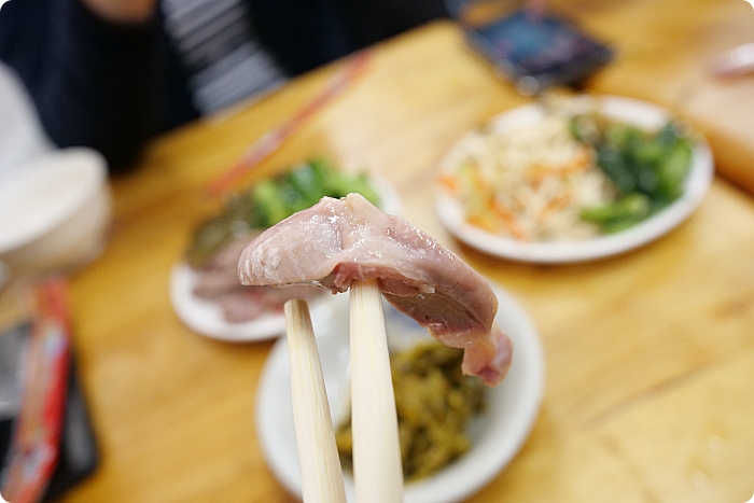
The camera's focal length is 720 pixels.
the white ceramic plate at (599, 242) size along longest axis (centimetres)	18.7
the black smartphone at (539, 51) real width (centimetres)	7.7
